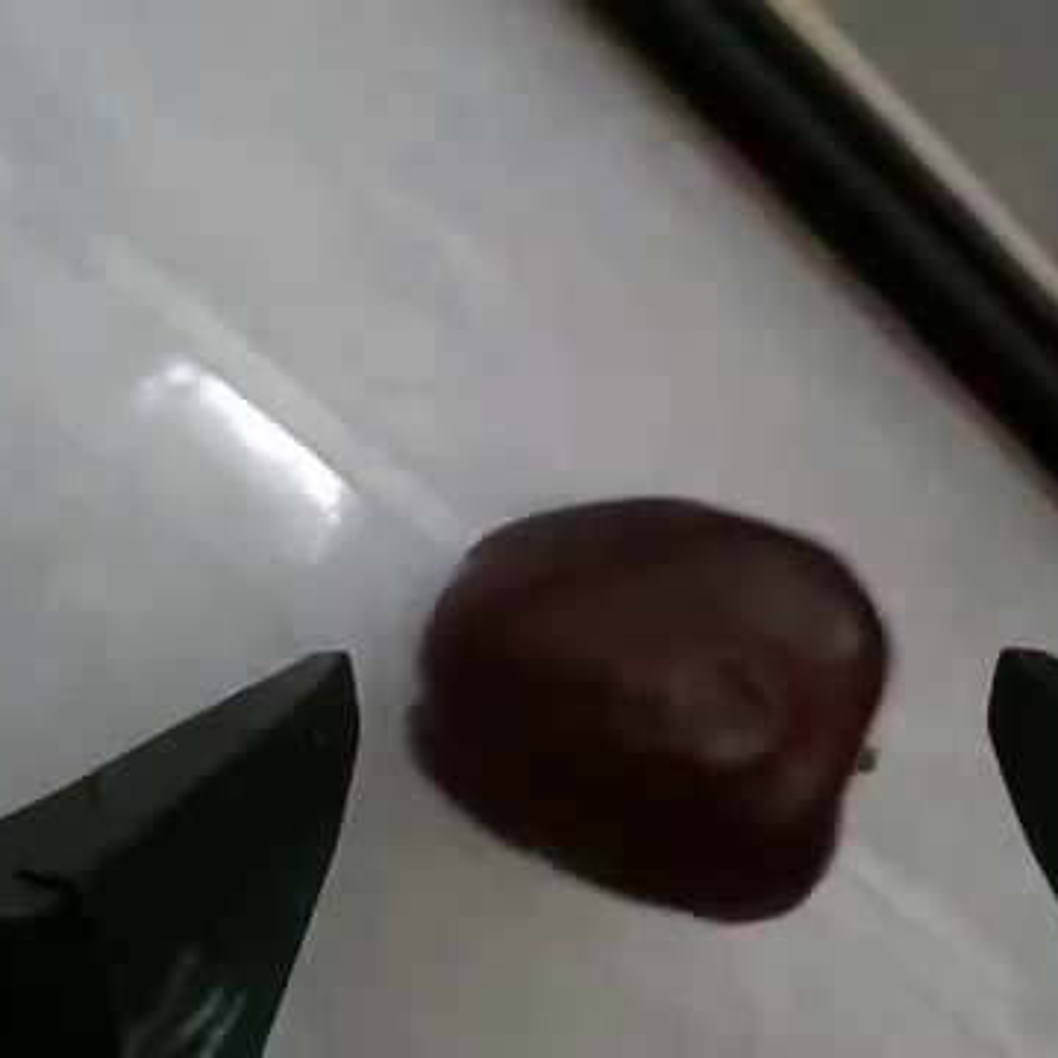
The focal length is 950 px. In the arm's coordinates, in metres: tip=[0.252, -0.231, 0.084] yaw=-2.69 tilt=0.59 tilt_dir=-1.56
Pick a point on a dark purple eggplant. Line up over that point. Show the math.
Dark purple eggplant: at (656, 648)
Spot straight below the gripper: (562, 694)
Gap right in the picture ≈ 0.015 m
Gap up in the picture ≈ 0.008 m
Picture right, in the arm's axes = (cos(yaw), sin(yaw)) = (cos(-2.69), sin(-2.69)) = (-0.900, -0.436)
Picture up, in the arm's axes = (-sin(yaw), cos(yaw)) = (0.436, -0.900)
Move = gap right · picture right + gap up · picture up = 0.015 · (-0.900, -0.436) + 0.008 · (0.436, -0.900) = (-0.010, -0.014) m
New position = tip + move = (0.252, -0.231) + (-0.010, -0.014) = (0.242, -0.245) m
Distance to move = √((-0.010)² + (-0.014)²) = 0.017 m
Lined up already (within 0.02 m)? 0.017 < 0.02, so yes
